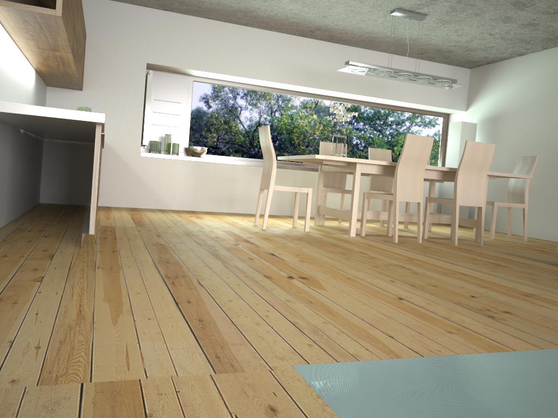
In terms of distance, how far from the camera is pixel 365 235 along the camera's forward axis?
194 inches

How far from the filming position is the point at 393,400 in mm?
1181

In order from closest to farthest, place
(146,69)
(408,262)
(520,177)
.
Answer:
(408,262) < (520,177) < (146,69)

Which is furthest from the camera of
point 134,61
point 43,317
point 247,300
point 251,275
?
point 134,61

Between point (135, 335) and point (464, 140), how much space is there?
6.55 m

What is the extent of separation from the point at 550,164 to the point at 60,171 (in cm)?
600

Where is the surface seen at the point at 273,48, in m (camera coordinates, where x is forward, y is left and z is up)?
(6.44, 0.08, 1.95)

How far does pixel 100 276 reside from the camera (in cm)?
223

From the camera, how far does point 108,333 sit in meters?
1.48

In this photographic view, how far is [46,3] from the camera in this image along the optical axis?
4.54m

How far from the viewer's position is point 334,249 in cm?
372

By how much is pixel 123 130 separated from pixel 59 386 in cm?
509

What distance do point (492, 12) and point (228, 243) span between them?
12.5ft

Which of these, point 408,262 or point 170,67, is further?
point 170,67

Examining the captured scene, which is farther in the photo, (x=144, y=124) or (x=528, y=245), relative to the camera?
(x=144, y=124)

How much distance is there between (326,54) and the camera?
22.0ft

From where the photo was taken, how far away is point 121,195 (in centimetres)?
590

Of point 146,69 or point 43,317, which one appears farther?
point 146,69

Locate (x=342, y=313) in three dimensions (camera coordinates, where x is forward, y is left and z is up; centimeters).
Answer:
(193, -25, -48)

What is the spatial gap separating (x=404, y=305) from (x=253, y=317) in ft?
2.45

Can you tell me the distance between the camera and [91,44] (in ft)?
18.6

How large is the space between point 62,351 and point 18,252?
154cm

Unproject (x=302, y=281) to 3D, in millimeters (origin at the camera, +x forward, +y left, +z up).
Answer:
(2478, -122, -445)
